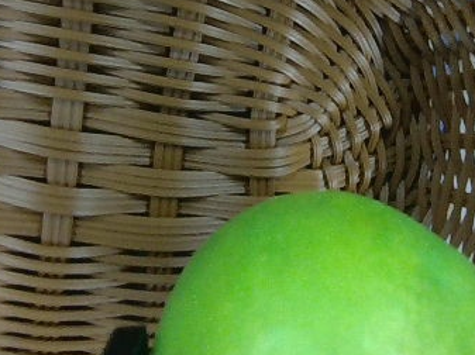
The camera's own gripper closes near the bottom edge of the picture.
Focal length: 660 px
1. distance from camera to the green apple at (x=326, y=323)?
134 mm.
2. For pointing straight at the green apple at (x=326, y=323), is the needed shift up or down in the camera frame?
Up, toward the green apple at (x=326, y=323).
